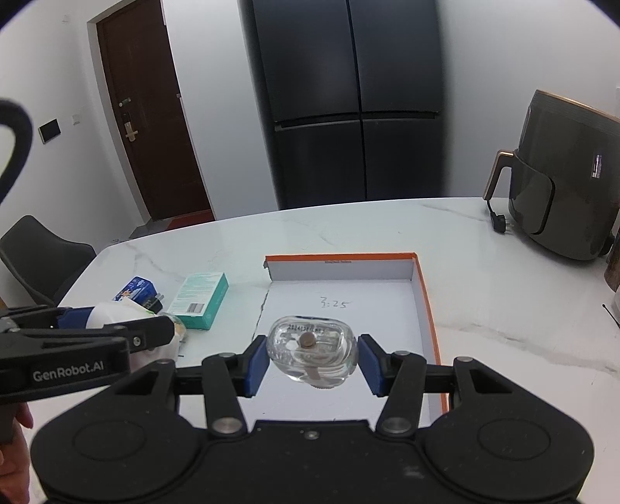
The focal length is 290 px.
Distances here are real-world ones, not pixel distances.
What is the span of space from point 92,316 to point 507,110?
1164 millimetres

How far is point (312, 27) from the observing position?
90.4 centimetres

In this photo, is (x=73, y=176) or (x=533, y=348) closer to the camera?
(x=533, y=348)

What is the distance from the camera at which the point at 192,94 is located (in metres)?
1.049

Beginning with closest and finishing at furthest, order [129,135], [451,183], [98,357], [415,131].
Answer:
[98,357] < [415,131] < [451,183] < [129,135]

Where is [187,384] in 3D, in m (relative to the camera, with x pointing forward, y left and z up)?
(0.085, 0.041, -0.037)

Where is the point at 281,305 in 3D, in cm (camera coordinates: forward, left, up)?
(42.6, 4.6, -4.7)

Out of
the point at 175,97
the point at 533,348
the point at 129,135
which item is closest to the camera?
the point at 533,348

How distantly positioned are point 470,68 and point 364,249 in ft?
3.332

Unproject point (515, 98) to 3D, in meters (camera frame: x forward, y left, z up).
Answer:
(0.643, -0.670, 0.576)

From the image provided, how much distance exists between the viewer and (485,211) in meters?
0.566

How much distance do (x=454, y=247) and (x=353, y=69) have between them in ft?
3.339

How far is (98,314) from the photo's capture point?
0.521ft

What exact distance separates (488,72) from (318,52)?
0.710 m

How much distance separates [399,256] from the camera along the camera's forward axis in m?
0.409

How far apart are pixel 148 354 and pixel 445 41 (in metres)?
1.523

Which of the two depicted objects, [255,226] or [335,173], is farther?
[335,173]

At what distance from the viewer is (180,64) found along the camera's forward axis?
94.4cm

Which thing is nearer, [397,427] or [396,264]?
[397,427]

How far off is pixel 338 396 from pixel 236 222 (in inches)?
19.06

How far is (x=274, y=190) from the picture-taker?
1389mm

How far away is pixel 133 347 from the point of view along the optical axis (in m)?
0.123

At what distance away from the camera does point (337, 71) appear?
104.1 centimetres
